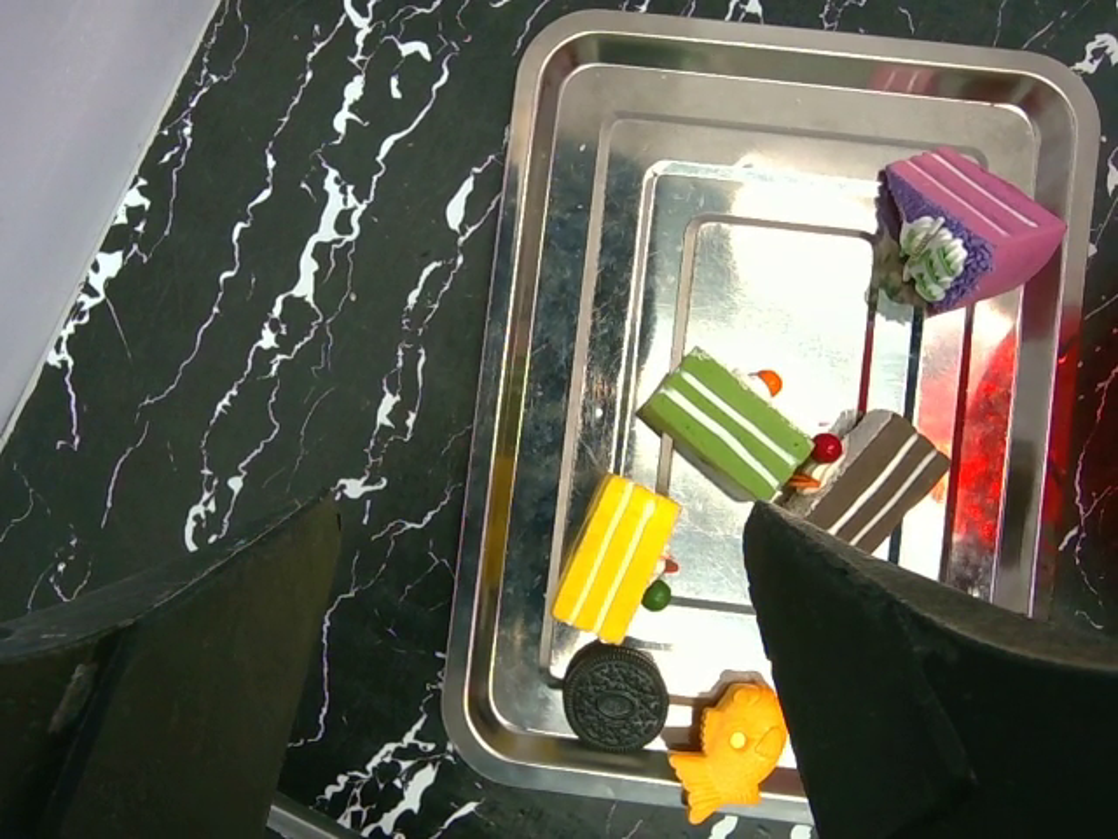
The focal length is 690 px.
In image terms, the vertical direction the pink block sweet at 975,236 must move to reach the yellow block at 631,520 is down.
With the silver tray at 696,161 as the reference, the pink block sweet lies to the right in the picture.
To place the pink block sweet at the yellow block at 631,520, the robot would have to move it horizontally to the left in the image.
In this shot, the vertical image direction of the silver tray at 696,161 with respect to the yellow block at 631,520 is up.
